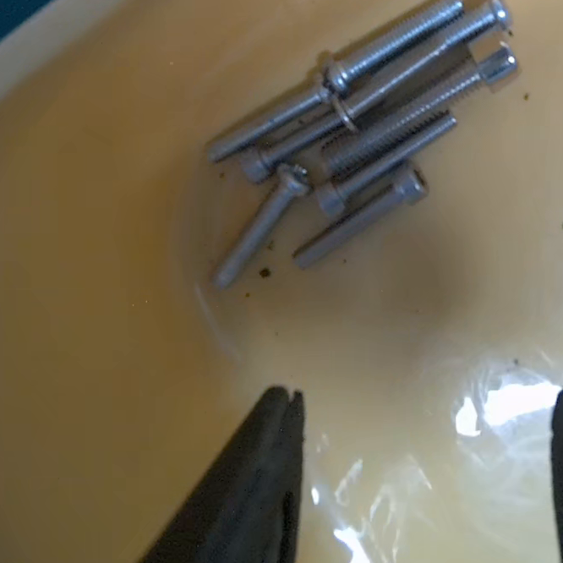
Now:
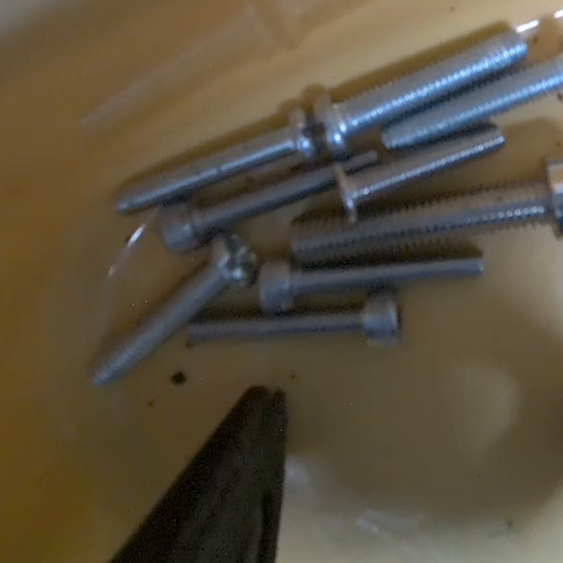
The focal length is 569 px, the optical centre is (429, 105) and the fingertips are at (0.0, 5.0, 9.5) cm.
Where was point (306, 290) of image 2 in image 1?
[351, 193]
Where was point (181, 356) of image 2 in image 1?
[265, 256]
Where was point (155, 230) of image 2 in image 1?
[238, 168]
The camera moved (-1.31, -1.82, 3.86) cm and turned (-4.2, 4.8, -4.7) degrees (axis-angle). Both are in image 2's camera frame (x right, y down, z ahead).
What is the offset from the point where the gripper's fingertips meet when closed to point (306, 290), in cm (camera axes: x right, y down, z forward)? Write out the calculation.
In image 1: (351, 193)
Lens distortion: small
Without the rotation = (351, 193) rotated by (4.2, -4.8, 4.7) degrees = (297, 143)
Shift in y = 143 - 290 = -147 px
Pixels from centre = 143 - 105 = 38 px
Depth = (focal length · move down - pixels from centre · move ahead) / shift = (569 · (-1.82) - 38 · 3.86) / (-147) = (-1035.58 - 146.68) / (-147) = -1182.26 / (-147) = 8.0 cm
Right of the camera = (x - centre x) · depth / focal length = (306 - 429) · 8.0 / 569 = -1.7 cm
Down from the camera = (y - centre y) · depth / focal length = (290 - 105) · 8.0 / 569 = 2.6 cm
Offset = (right, down, depth) - fingertips = (-1.7, 2.6, 8.0) - (0.0, 5.0, 9.5) = (-1.7, -2.4, -1.5) cm
Is that point where the fingertips would close? no
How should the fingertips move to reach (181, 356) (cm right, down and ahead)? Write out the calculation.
In image 1: (265, 256)
Lens distortion: small
Without the rotation = (265, 256) rotated by (4.2, -4.8, 4.7) degrees = (205, 200)
Shift in y = 200 - 356 = -156 px
Pixels from centre = 200 - 105 = 95 px
Depth = (focal length · move down - pixels from centre · move ahead) / shift = (569 · (-1.82) - 95 · 3.86) / (-156) = (-1035.58 - 366.7) / (-156) = -1402.28 / (-156) = 9.0 cm
Right of the camera ≈ -4.0 cm
Down from the camera ≈ 3.7 cm
Offset = (right, down, depth) - fingertips = (-4.0, 3.7, 9.0) - (0.0, 5.0, 9.5) = (-4.0, -1.3, -0.5) cm
Is that point where the fingertips would close? maybe
